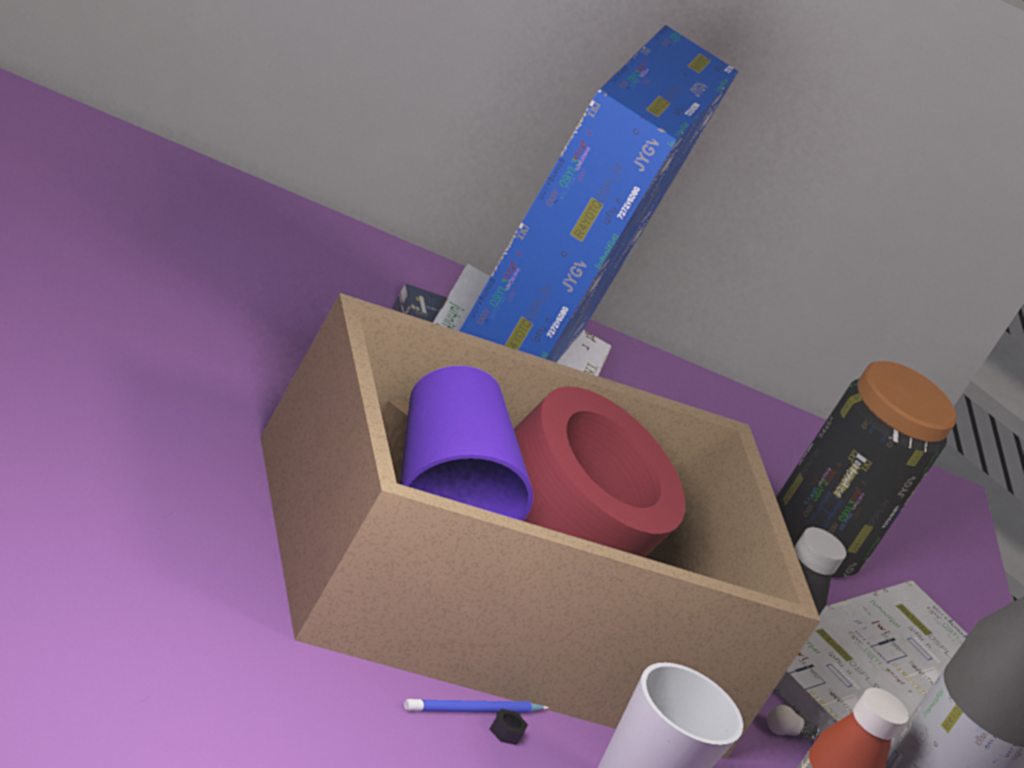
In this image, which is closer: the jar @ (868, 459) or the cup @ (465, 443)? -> The cup.
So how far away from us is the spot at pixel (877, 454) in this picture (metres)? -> 2.27 m.
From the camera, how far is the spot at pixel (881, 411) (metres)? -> 2.26 m.
